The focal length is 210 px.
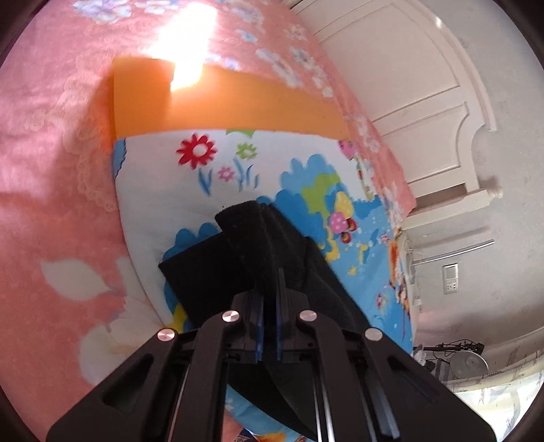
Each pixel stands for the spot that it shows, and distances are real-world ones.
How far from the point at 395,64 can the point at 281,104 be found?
0.796 meters

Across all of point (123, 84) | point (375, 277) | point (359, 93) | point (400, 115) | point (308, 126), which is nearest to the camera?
point (123, 84)

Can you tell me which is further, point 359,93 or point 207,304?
point 359,93

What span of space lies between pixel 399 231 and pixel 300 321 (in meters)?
0.918

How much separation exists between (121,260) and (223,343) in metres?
0.123

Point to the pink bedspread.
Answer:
(51, 153)

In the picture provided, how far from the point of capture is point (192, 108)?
7.64 inches

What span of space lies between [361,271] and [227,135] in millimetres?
329

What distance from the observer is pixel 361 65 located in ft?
2.331

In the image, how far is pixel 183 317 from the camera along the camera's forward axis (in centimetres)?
14.9

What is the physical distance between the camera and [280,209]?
257 mm

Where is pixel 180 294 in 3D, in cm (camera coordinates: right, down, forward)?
(-7.0, 5.5, 14.6)

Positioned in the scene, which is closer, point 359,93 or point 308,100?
point 308,100

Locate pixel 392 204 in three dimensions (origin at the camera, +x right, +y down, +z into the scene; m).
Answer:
(0.386, -0.061, 0.584)

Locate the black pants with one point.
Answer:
[245,251]

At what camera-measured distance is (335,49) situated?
75.0 cm

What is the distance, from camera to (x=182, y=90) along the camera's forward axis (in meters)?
0.189

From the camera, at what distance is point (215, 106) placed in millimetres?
216

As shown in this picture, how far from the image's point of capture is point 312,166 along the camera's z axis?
33.1 cm
